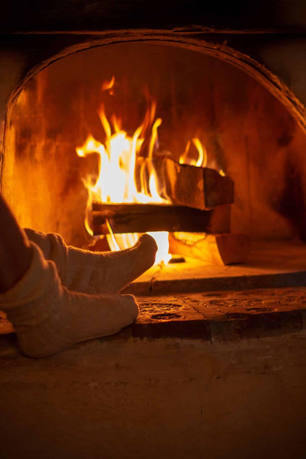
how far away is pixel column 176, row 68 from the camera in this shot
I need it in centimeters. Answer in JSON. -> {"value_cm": 168.5}
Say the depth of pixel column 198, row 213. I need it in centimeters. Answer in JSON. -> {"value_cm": 142.7}
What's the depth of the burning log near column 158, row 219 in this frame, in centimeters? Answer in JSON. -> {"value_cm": 139.4}
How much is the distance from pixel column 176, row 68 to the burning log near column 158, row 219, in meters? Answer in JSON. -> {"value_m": 0.510}
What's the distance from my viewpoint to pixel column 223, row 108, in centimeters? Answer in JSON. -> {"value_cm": 172.7}
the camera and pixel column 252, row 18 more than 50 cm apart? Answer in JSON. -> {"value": true}
